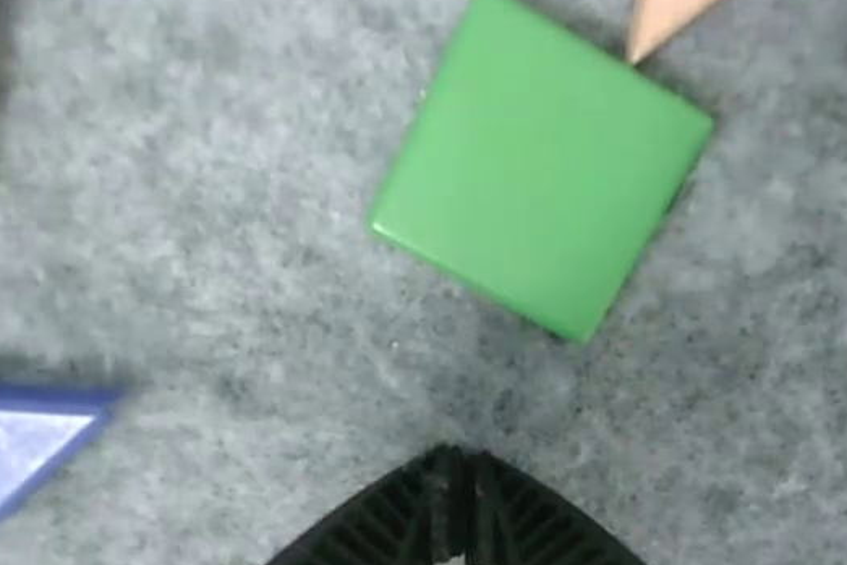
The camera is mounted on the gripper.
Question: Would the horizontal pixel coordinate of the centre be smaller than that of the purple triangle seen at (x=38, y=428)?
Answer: no

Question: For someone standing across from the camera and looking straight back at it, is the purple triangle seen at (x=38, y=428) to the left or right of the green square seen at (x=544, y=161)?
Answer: right

